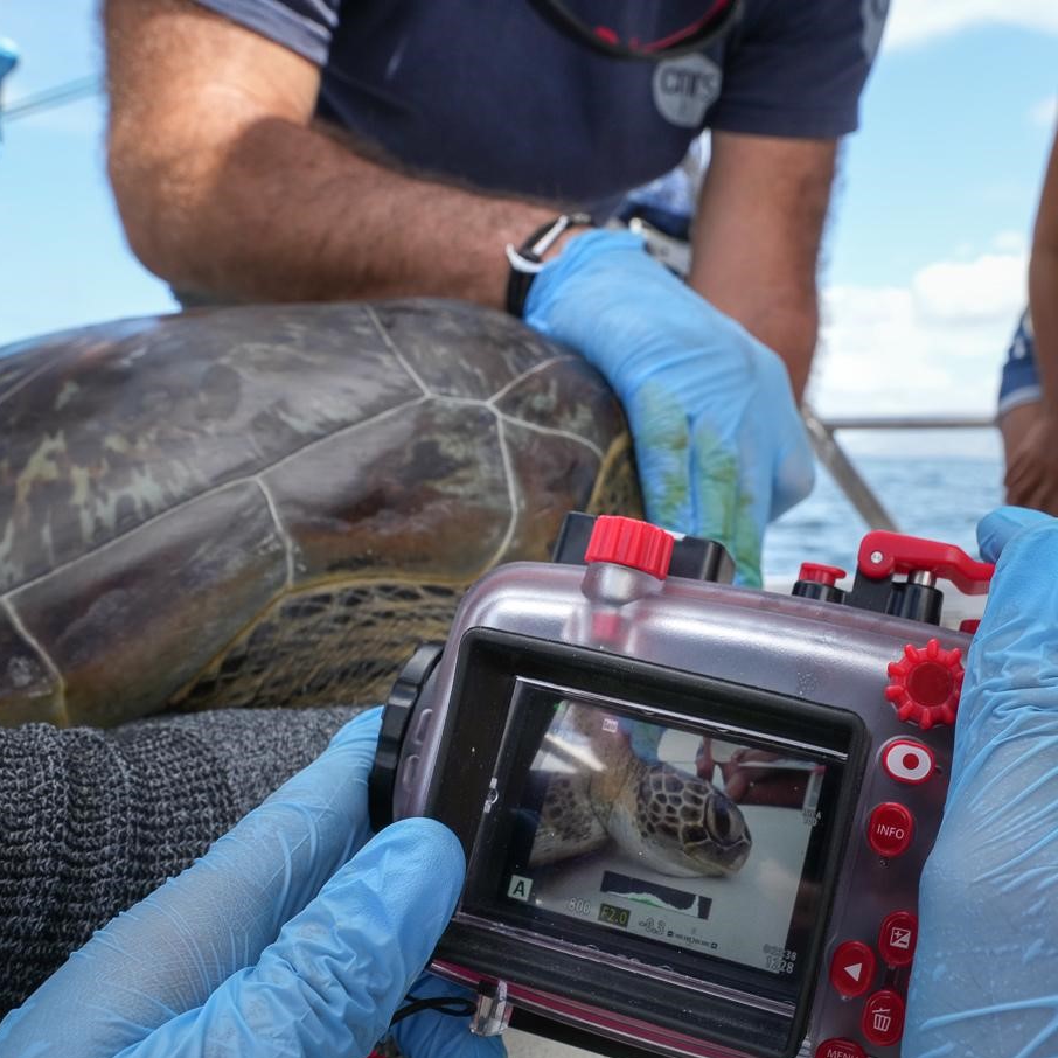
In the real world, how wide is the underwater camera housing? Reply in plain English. roughly 5.4 in
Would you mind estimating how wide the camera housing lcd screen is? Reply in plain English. About 3.3 in.
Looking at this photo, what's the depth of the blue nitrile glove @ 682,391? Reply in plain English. 21.2 in, roughly.
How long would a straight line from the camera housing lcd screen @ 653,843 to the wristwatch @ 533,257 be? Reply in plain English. That's roughly 15.4 in.
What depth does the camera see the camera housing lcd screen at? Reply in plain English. 11.8 in.
